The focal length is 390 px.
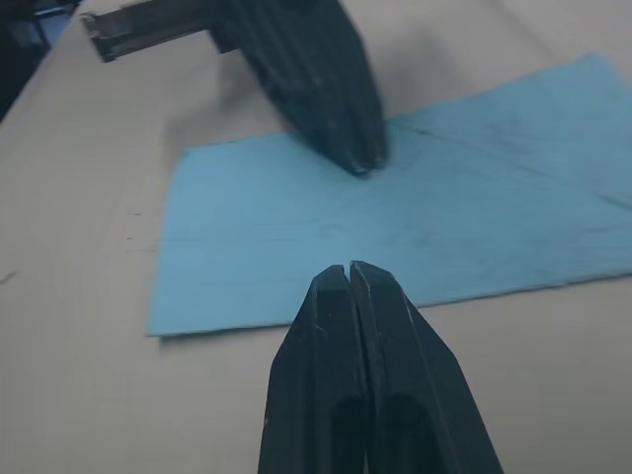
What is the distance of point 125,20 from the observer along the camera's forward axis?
12.9cm

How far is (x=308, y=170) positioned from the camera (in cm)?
13.1

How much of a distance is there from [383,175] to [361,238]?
0.03 meters

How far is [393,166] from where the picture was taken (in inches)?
4.95

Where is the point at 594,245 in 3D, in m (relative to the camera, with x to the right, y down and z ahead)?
(0.073, 0.003, 0.100)

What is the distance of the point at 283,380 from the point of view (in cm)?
6.3

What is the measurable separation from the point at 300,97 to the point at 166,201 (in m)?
0.06

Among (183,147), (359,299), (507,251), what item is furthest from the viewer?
(183,147)

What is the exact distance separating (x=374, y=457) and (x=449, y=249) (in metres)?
0.06

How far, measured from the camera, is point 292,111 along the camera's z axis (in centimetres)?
12.4

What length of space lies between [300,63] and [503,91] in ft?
0.25

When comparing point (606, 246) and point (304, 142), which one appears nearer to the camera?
point (606, 246)

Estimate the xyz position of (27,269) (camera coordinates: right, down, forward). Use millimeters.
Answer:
(-99, 12, 130)

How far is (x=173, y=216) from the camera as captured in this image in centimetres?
13.0

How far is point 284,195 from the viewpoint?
0.13m

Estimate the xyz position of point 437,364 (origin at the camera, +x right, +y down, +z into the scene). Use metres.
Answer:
(0.020, 0.022, 0.064)

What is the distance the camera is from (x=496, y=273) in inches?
3.91

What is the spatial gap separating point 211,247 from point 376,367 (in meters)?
0.07

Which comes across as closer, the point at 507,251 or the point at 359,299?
the point at 359,299

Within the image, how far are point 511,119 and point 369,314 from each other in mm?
98

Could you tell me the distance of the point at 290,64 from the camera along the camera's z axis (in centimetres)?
11.6

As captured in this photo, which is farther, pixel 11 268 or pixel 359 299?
pixel 11 268

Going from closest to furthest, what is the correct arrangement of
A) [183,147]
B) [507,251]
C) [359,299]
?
[359,299] < [507,251] < [183,147]
